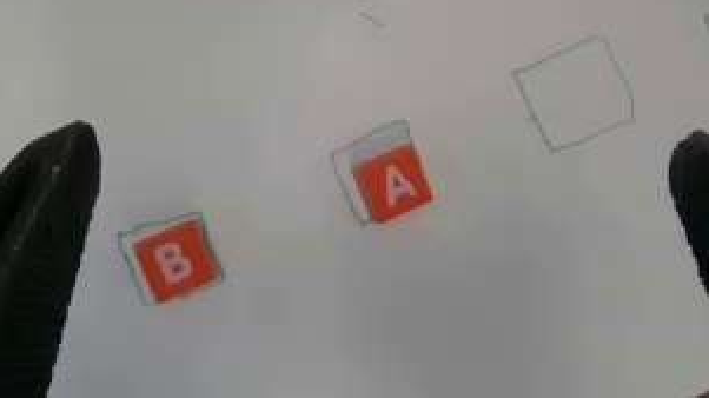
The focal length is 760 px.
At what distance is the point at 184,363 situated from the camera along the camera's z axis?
0.362 metres

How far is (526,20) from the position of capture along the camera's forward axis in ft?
1.323

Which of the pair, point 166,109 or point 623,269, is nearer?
point 166,109

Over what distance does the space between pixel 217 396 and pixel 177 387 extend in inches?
0.78

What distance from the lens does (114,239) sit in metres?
0.352

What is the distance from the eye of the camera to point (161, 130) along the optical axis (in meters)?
0.356

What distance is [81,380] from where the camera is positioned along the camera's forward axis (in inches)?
13.77

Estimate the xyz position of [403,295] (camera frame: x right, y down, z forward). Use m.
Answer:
(0.025, 0.049, 0.390)

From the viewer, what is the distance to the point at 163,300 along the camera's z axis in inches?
13.58

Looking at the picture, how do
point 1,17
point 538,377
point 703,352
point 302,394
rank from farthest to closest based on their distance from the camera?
point 703,352
point 538,377
point 302,394
point 1,17

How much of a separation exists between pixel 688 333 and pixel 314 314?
21.5 centimetres

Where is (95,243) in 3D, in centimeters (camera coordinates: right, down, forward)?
(-12.1, 2.1, 34.9)

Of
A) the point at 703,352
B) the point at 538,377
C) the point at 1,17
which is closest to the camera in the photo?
the point at 1,17

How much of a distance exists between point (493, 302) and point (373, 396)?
0.261 ft

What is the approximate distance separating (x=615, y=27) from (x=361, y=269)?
192 millimetres

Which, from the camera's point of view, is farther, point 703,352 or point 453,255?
point 703,352

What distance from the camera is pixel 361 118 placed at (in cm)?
38.1

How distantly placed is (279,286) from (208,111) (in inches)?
3.59

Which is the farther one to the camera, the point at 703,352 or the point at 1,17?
the point at 703,352

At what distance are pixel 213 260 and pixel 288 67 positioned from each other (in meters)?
0.101

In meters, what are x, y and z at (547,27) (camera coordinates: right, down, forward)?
(0.102, -0.092, 0.407)

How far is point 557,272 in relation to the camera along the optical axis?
0.412 metres

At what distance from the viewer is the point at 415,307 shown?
39.2 cm
